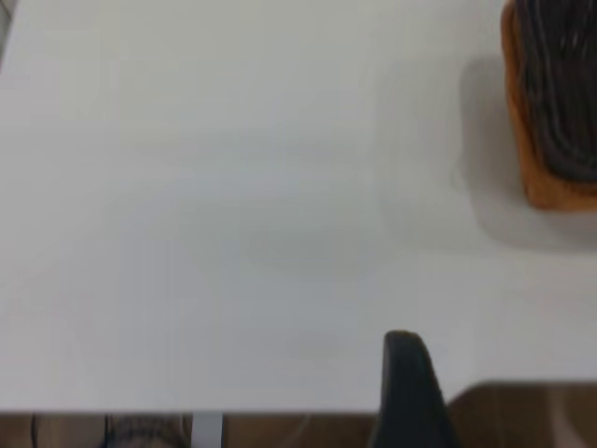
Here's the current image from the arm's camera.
1. The black basket near (560, 84) — depth?
roughly 46.1 cm
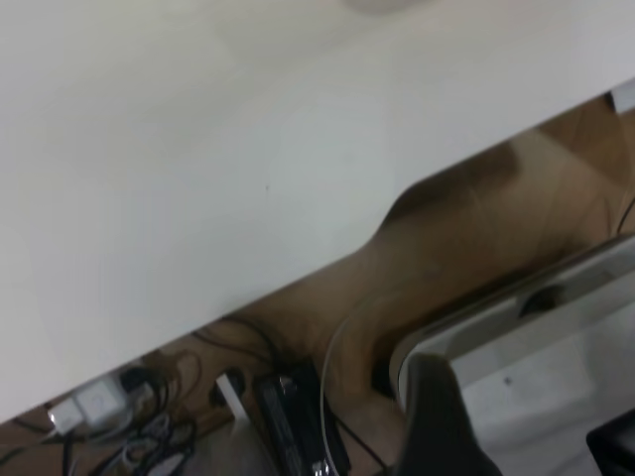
2. The surface at (504, 358) — depth?
roughly 73.4 cm
